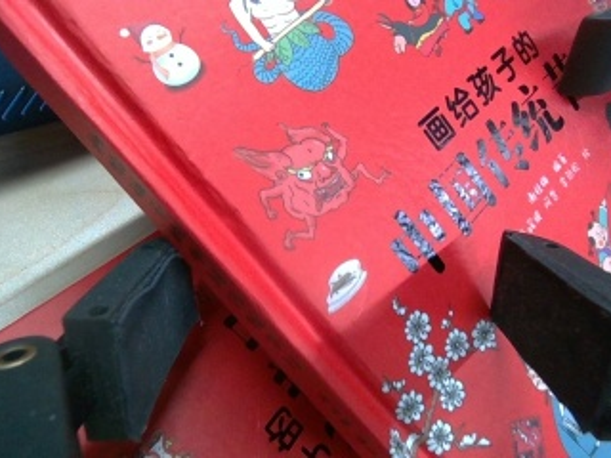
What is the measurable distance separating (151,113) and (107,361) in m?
0.041

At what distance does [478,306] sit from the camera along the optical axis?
0.312 ft

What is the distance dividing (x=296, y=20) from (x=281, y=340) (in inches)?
2.55

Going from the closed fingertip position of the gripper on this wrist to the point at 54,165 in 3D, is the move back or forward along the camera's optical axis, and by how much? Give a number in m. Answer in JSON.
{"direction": "forward", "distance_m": 0.038}

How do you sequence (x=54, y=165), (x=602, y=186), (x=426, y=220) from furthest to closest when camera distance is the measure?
(x=54, y=165), (x=602, y=186), (x=426, y=220)

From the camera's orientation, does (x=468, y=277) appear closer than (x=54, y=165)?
Yes

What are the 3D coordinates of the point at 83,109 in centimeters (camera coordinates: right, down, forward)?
(-3.7, -2.0, 6.8)

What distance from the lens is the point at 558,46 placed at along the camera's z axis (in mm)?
134

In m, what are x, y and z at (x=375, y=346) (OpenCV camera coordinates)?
(0.014, 0.024, 0.083)

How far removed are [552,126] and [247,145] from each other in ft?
0.299

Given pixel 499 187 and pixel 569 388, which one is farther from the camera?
pixel 499 187

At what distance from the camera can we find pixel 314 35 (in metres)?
0.087

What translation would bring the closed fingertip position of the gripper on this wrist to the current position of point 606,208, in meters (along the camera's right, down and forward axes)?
(0.083, -0.014, 0.012)

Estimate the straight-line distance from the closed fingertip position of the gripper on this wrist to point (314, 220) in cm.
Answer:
3.4

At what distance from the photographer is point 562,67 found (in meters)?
0.131

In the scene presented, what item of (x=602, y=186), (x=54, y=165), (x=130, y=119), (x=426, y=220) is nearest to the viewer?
(x=130, y=119)

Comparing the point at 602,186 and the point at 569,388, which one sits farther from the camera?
the point at 602,186

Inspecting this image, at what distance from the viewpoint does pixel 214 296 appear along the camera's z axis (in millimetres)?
98

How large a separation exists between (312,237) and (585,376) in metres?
0.052

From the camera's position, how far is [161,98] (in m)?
0.073

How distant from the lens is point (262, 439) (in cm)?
9.1

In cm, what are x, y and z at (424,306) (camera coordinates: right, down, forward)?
(2.6, 1.7, 8.9)

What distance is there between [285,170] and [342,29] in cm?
3.5

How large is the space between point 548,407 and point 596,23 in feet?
0.351

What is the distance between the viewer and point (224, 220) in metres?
0.075

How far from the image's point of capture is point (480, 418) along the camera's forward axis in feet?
0.300

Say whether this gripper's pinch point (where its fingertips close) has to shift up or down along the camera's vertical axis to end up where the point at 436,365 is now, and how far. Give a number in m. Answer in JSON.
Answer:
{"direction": "down", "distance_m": 0.022}
